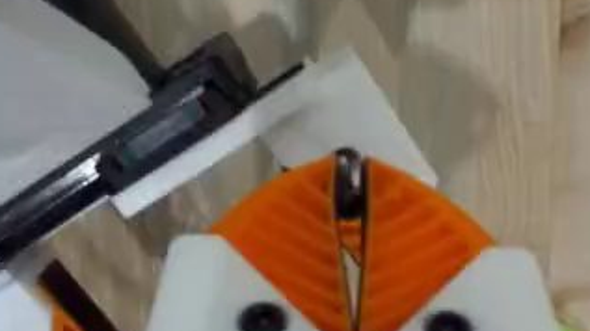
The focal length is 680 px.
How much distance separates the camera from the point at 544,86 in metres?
0.39

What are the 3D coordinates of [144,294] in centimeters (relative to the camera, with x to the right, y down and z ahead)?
(-9.5, 8.2, 44.0)

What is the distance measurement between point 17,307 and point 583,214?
1.047 ft

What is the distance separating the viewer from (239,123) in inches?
7.94

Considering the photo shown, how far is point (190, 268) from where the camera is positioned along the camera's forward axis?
0.507 feet

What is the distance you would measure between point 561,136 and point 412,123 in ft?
0.29

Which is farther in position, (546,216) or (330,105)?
(546,216)

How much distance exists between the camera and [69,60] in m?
0.16

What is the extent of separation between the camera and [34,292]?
9.30 inches

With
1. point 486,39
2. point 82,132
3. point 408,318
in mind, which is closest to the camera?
point 408,318

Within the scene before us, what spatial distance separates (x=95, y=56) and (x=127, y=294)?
0.29 metres

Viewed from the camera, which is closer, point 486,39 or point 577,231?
point 486,39

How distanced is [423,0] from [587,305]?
0.724ft

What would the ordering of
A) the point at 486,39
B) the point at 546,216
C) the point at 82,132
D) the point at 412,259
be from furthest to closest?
the point at 546,216, the point at 486,39, the point at 82,132, the point at 412,259

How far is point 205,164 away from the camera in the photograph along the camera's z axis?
0.673 feet

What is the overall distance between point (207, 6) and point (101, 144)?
199mm

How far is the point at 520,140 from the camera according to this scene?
39.5 centimetres

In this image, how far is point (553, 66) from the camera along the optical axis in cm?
38.1

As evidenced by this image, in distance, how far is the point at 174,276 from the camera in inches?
5.97

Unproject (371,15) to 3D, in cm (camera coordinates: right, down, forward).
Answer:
(4.3, -8.4, 37.8)

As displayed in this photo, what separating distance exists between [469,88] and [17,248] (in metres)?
0.26

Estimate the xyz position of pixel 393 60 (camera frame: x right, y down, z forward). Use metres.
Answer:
(0.057, -0.060, 0.385)

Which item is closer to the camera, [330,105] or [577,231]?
[330,105]
